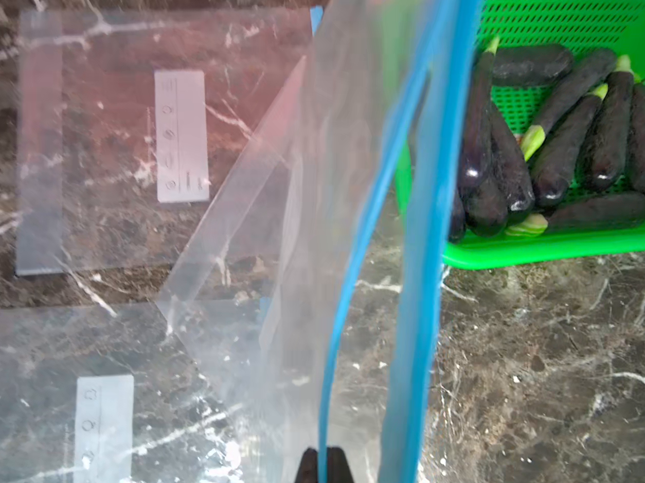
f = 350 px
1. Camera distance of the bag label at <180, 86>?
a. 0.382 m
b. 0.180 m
a
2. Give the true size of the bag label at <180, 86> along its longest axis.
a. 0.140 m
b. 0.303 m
a
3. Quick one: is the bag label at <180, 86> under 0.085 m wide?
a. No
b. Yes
b
